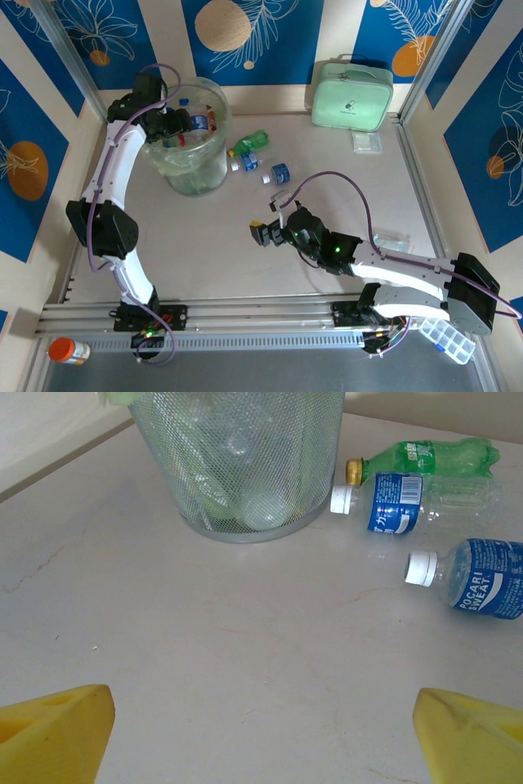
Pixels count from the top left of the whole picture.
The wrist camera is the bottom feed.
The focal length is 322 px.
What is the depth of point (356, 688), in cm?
26.1
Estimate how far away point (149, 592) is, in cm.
35.2
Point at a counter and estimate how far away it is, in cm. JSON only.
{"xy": [245, 662], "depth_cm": 28.8}
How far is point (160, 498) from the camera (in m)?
0.461
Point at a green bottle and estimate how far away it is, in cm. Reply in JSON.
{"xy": [433, 457], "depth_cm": 34.9}
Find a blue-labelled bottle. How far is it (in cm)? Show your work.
Pixel: (396, 502)
Opposite edges: (414, 527), (417, 474)
Apparent size = √((417 − 414)² + (527 − 474)²) = 53 px
True size ≈ 5.3 cm
Depth = focal length × true size / apparent size = 322 × 5.3 / 53 = 32.2 cm
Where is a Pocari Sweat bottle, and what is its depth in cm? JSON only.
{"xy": [482, 579], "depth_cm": 24.8}
